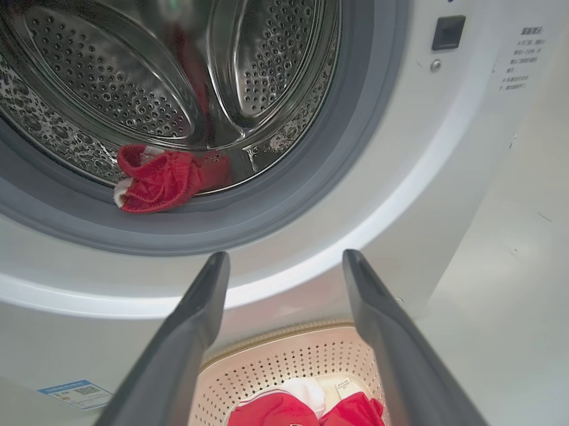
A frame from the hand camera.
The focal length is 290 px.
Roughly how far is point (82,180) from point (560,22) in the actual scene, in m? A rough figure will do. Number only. 0.37
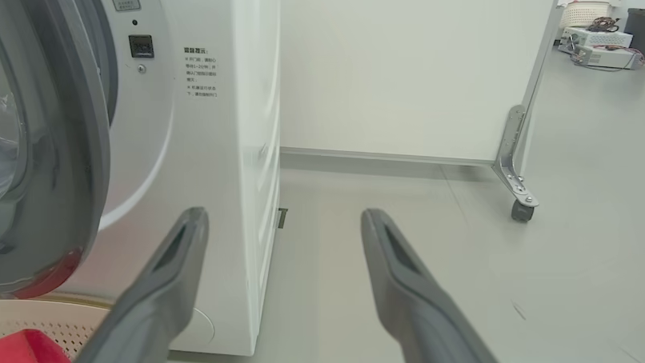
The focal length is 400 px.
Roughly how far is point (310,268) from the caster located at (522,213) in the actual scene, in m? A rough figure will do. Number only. 0.50
